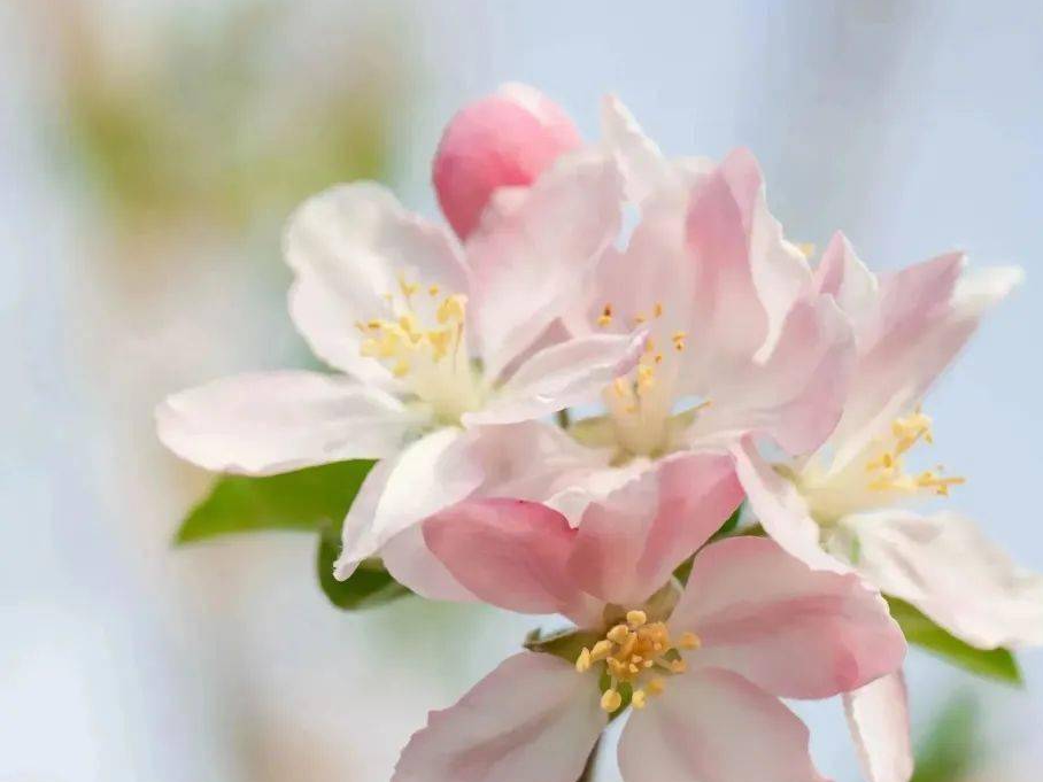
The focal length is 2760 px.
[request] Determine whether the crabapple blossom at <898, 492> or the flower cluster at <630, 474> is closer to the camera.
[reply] flower cluster
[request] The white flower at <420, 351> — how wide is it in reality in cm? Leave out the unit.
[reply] 4.4
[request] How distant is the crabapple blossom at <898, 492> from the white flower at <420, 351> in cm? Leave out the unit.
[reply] 4.7
